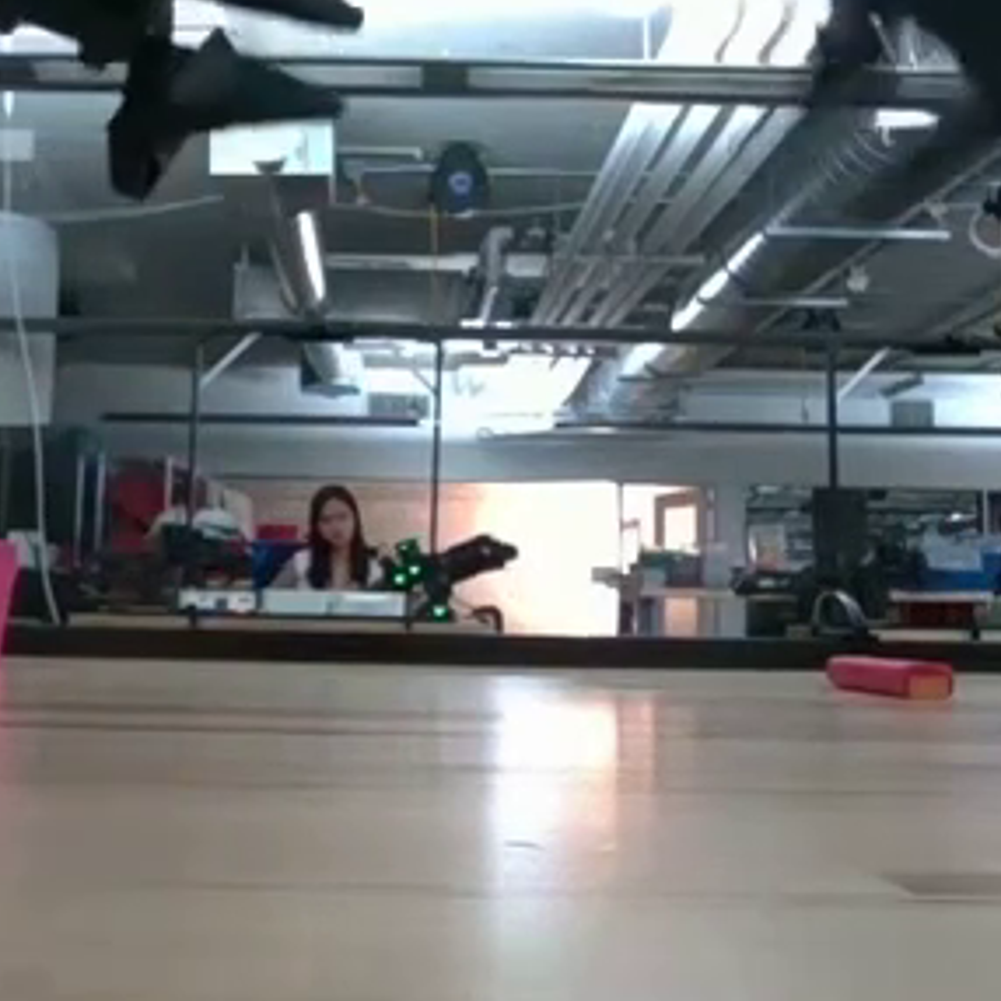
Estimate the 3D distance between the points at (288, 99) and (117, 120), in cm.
8.1
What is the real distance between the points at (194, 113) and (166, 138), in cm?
1.9
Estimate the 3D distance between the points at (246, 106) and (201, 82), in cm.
2.4
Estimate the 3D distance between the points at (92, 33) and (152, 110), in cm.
4.1
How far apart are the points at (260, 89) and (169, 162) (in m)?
0.08
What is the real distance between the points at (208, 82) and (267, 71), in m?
0.03
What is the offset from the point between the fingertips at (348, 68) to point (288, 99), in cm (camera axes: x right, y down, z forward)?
-2.5, 0.8, 1.4
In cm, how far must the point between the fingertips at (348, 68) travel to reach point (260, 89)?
4.0
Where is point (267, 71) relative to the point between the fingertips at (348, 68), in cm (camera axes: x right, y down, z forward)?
-3.4, -0.7, 2.3
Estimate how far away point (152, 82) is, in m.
0.47
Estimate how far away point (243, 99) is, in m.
0.46
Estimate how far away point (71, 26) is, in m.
0.45
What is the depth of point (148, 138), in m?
0.51
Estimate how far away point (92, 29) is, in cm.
44.2
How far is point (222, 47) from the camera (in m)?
0.48
